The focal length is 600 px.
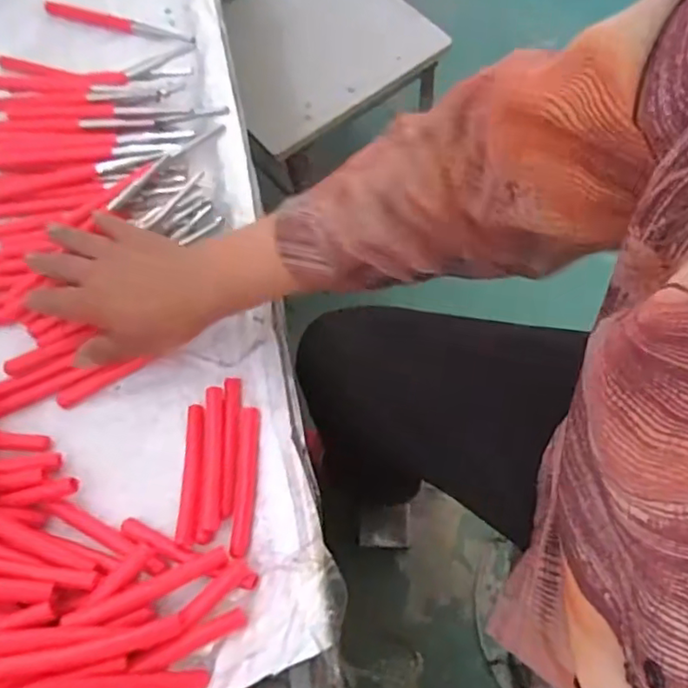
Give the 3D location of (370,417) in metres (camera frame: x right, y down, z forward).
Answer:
(0.023, 0.062, 0.512)

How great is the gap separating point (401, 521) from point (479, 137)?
71.1 centimetres

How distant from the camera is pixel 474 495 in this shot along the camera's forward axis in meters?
0.497

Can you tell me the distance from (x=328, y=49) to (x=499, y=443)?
66.9 centimetres

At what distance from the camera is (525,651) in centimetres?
36.5

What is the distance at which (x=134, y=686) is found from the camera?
0.378 metres

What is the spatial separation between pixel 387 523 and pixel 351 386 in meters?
0.473

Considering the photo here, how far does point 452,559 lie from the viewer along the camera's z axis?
3.026 ft

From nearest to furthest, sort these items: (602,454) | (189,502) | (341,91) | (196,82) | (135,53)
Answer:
(602,454) → (189,502) → (196,82) → (135,53) → (341,91)

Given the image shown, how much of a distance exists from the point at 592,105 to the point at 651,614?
0.206m

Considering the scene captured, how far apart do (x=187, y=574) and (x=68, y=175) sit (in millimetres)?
364

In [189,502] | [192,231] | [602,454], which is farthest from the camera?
[192,231]

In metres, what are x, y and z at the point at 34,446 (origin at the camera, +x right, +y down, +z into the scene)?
(-0.235, 0.078, 0.475)

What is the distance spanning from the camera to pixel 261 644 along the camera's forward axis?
399mm

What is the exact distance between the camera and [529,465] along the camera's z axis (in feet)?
1.569

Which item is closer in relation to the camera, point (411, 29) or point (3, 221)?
point (3, 221)

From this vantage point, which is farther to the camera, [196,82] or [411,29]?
[411,29]

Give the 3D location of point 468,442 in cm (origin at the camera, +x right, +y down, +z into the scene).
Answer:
(10.4, 8.2, 49.4)

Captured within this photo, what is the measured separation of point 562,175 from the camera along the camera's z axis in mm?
270

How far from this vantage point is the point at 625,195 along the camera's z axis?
246mm

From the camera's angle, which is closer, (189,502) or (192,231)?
(189,502)

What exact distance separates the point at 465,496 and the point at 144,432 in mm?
265

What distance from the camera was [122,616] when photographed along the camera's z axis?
0.396 m
